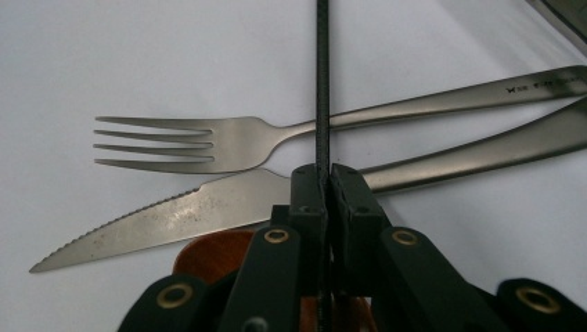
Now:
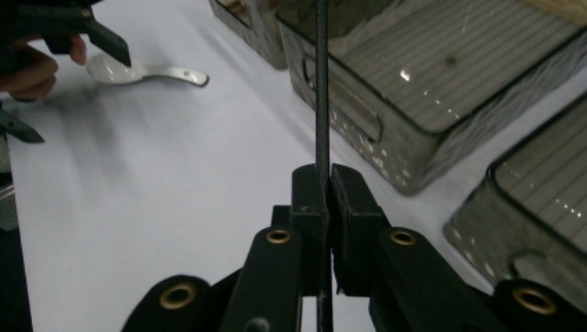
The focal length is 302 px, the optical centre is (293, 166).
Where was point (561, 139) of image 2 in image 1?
out of view
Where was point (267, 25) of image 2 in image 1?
out of view
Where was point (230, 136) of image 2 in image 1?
out of view
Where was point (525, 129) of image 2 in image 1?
out of view
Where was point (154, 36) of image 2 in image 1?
out of view
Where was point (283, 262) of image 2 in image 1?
on the gripper
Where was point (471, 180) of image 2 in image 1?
out of view
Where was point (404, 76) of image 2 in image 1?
out of view
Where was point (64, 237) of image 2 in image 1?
out of view
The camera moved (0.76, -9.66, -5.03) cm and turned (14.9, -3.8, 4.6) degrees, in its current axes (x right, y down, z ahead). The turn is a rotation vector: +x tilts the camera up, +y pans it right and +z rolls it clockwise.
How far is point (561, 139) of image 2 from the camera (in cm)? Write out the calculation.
In image 1: out of view, so can't triangulate
Estimated depth: about 21.5 cm
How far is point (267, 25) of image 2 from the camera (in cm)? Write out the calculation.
In image 1: out of view, so can't triangulate
Estimated depth: about 25.8 cm
